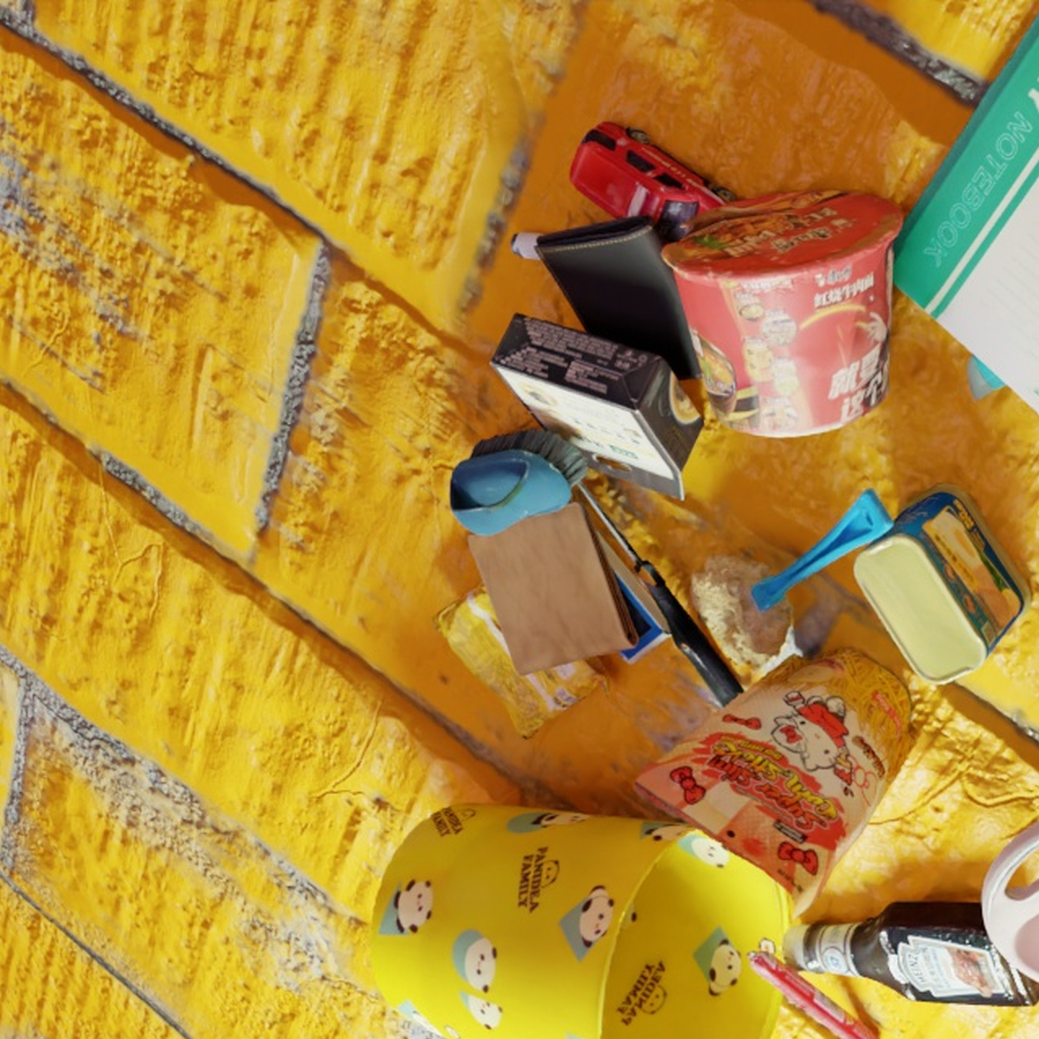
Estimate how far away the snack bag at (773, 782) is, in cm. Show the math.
Edge pixels: (870, 657), (725, 847)
Real size parallel to the image plane ≈ 15.3 cm
Size in the image = √((870 − 725)² + (847 − 657)²) = 239 px
Focal length ≈ 1490 px
Distance from the camera = focal length × real size / size in the image = 1490 × 15.3 / 239 = 95.4 cm
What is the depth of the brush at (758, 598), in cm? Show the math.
Edge pixels: (695, 607), (892, 521)
Real size parallel to the image plane ≈ 13.6 cm
Size in the image = √((892 − 695)² + (607 − 521)²) = 215 px
Distance from the camera = focal length × real size / size in the image = 1490 × 13.6 / 215 = 94.3 cm
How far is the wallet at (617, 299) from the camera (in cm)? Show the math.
Edge pixels: (629, 217), (683, 380)
Real size parallel to the image plane ≈ 11.1 cm
Size in the image = √((683 − 629)² + (380 − 217)²) = 172 px
Distance from the camera = focal length × real size / size in the image = 1490 × 11.1 / 172 = 96.2 cm
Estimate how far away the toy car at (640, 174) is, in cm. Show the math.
Edge pixels: (581, 139), (692, 222)
Real size parallel to the image plane ≈ 8.7 cm
Size in the image = √((692 − 581)² + (222 − 139)²) = 139 px
Distance from the camera = focal length × real size / size in the image = 1490 × 8.7 / 139 = 93.3 cm
